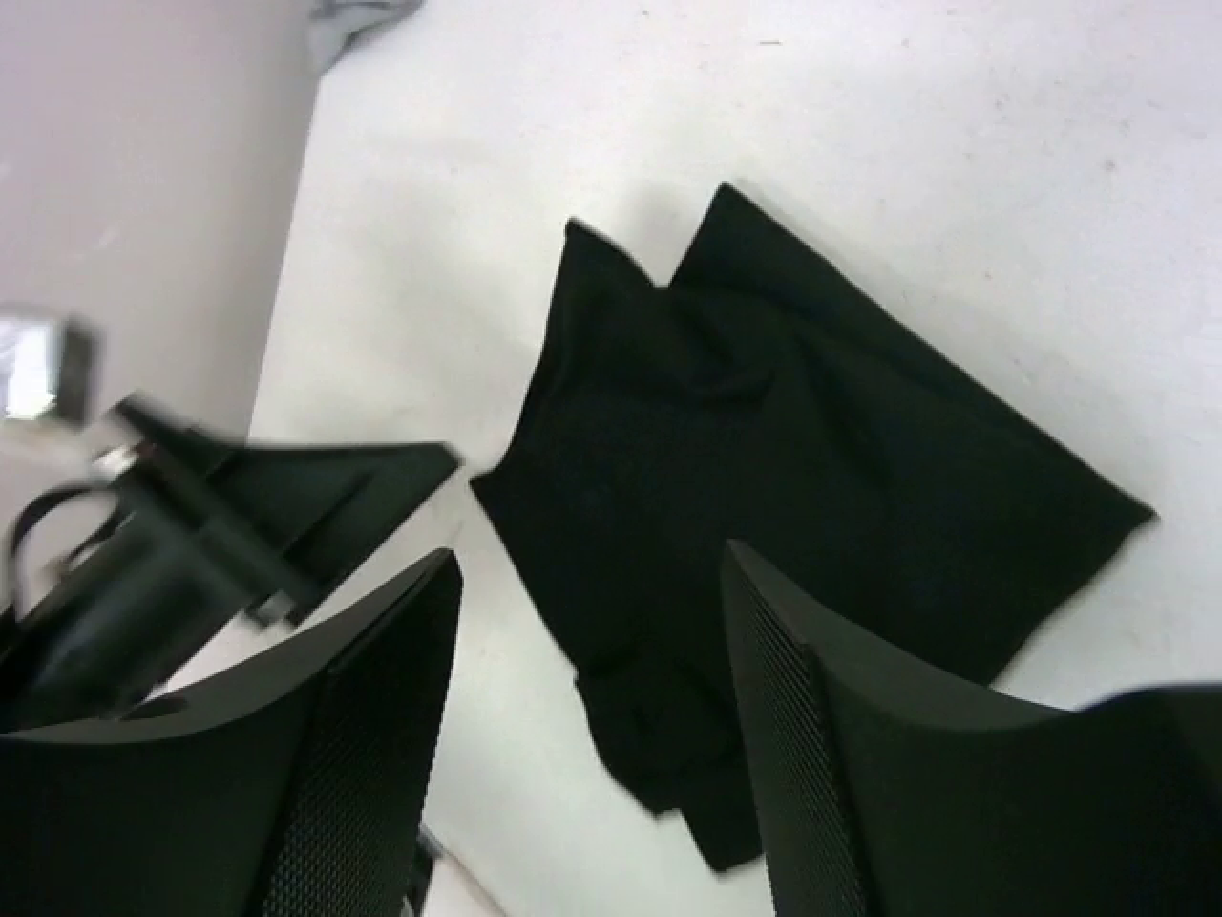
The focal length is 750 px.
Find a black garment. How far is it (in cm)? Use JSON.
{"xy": [749, 402], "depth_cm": 29.2}
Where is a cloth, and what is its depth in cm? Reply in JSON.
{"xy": [329, 33], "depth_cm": 53.2}
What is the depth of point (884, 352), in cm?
25.7
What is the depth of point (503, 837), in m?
0.379
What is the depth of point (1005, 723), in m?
0.061
